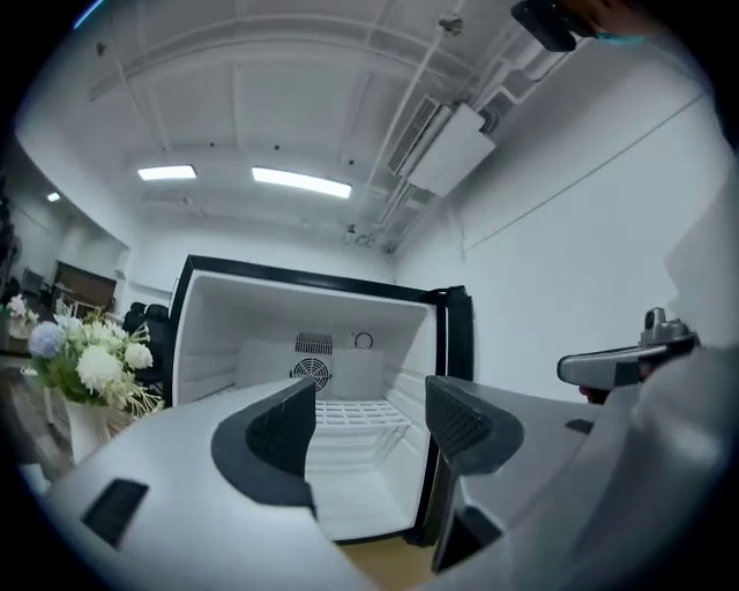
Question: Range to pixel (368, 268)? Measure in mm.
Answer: 3319 mm or so.

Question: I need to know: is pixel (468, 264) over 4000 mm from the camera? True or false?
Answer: false

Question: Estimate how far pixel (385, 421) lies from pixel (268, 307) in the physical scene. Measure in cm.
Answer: Roughly 29.6 cm.

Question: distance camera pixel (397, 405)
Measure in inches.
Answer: It's roughly 12.4 in from the lens.

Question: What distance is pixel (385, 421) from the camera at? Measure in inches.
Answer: 10.2 in.

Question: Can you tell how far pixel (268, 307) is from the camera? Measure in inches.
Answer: 12.0 in from the camera.

